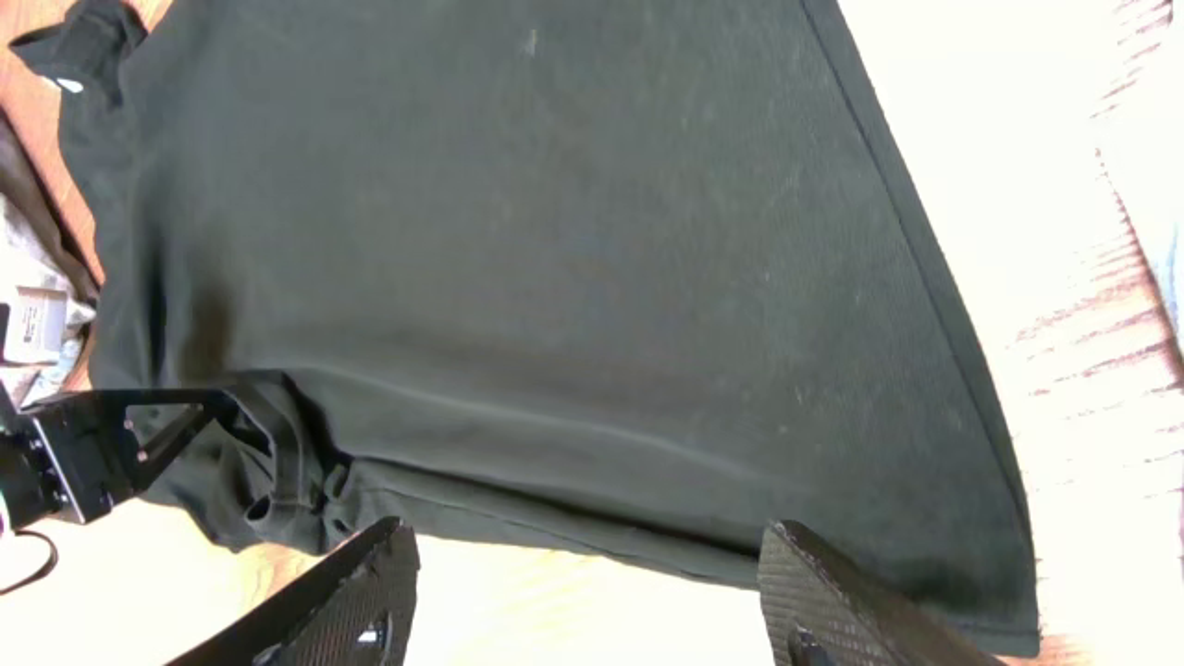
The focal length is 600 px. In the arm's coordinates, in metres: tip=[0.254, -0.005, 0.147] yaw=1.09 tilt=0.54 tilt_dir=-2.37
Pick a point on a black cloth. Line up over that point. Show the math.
Black cloth: pixel (541, 215)
Spot straight below the gripper: (793, 327)
Error right in the picture ≈ -0.115 m
Error up in the picture ≈ 0.037 m
Picture right, in the arm's axes = (cos(yaw), sin(yaw)) = (cos(1.09), sin(1.09)) = (0.462, 0.887)
Picture up, in the arm's axes = (-sin(yaw), cos(yaw)) = (-0.887, 0.462)
Move = error right × picture right + error up × picture up = -0.115 × (0.462, 0.887) + 0.037 × (-0.887, 0.462) = (-0.086, -0.085) m
Target = tip + move = (0.254, -0.005) + (-0.086, -0.085) = (0.168, -0.090) m
Distance to move = √((-0.086)² + (-0.085)²) = 0.121 m
Lined up already (within 0.02 m)? 0.121 ≥ 0.02, so no
